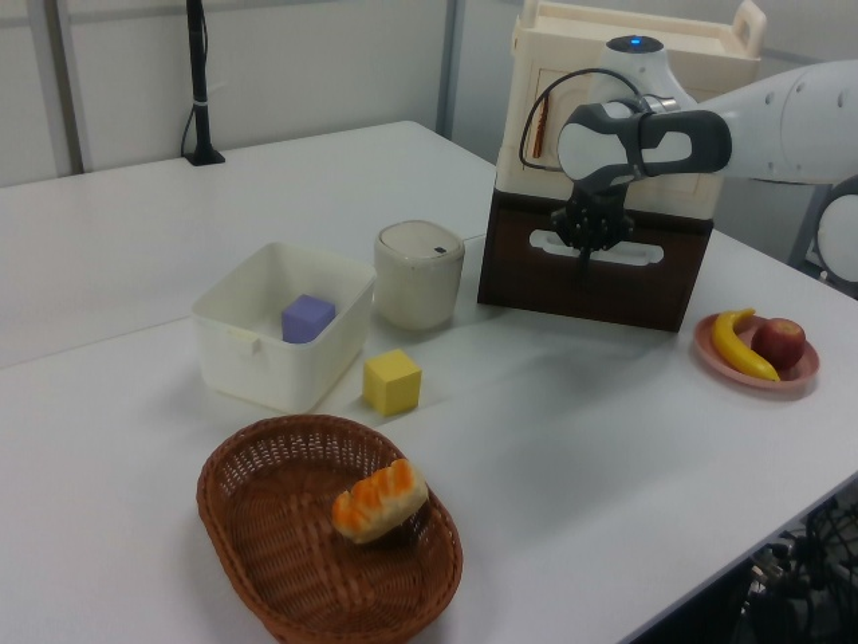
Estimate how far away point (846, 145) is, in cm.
68.3
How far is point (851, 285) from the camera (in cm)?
64.0
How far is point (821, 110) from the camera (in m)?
0.697
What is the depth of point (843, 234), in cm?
62.5
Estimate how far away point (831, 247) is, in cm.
64.1
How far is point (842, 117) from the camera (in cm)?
67.9
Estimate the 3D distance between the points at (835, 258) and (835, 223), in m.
0.027
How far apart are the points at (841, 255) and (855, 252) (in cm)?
1.5
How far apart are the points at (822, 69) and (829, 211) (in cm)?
15.6
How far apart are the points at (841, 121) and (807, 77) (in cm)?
6.9
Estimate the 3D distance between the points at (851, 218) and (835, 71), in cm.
16.3
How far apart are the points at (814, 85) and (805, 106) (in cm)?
2.0
